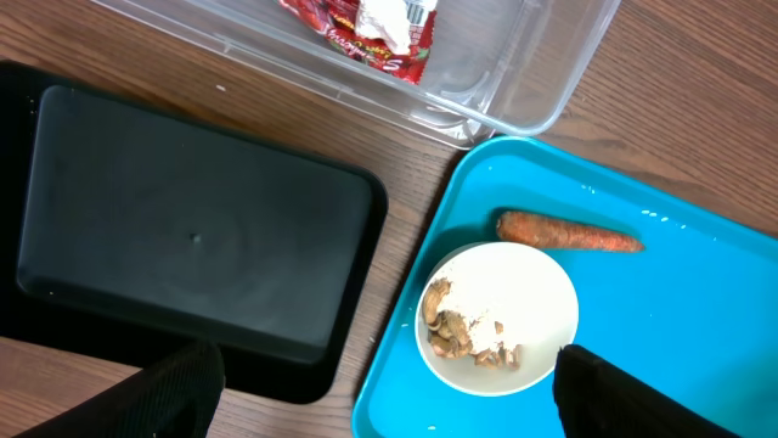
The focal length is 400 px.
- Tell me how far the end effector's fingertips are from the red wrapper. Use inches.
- about 8.8 inches
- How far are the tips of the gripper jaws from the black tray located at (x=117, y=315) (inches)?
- about 12.5 inches
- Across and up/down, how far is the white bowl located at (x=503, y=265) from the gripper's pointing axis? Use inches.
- 3.5 inches right, then 3.7 inches down
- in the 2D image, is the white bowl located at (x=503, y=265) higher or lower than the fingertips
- higher
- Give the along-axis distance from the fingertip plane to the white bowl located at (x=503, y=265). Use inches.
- about 7.4 inches
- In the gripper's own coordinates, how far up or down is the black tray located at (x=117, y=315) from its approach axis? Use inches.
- 5.4 inches down
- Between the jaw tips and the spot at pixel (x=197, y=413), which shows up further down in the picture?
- the spot at pixel (x=197, y=413)
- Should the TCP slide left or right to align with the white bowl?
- right
